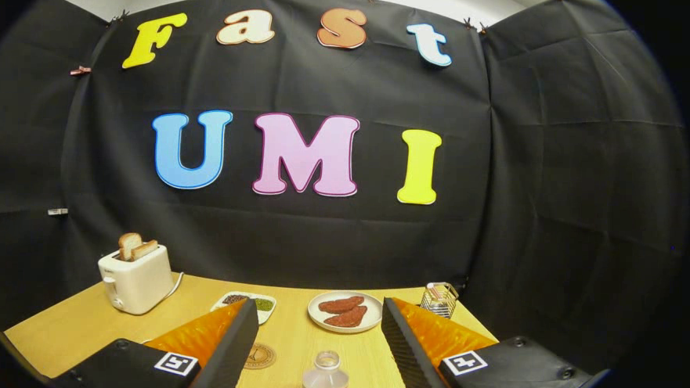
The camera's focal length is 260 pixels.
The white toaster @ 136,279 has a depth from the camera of 43.9 centimeters.
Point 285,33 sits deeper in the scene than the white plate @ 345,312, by 21.3 centimeters.
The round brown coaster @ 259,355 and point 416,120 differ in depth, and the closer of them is the round brown coaster @ 259,355.
